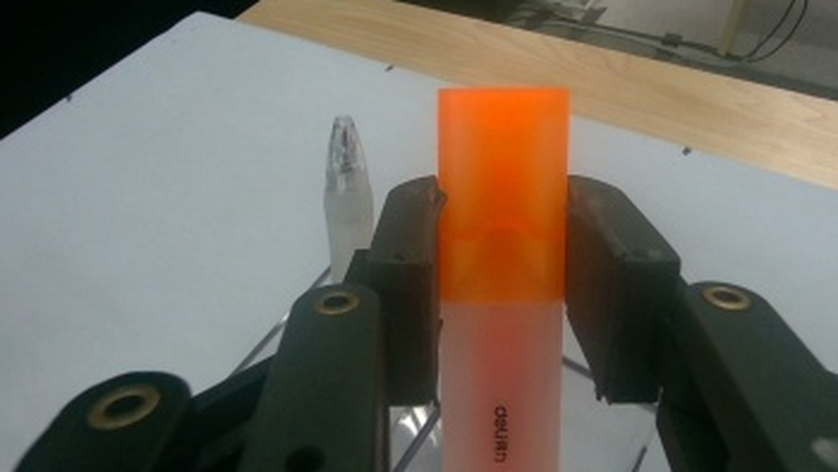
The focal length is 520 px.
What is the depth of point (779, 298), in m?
0.226
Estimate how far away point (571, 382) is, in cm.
21.3
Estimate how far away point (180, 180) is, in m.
0.307
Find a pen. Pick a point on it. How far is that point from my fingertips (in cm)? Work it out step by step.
Where the fingertips would meet: at (505, 255), depth ≈ 11.2 cm
Pen: at (345, 190), depth ≈ 11.7 cm
Forward = object depth - fingertip depth = 11.7 - 11.2 = 0.5 cm
Right of the fingertips ≈ -3.5 cm
Down from the fingertips ≈ -1.4 cm
Straight-line distance = √(forward² + right² + down²) = √(0.5² + (-3.5)² + (-1.4)²) = 3.8 cm
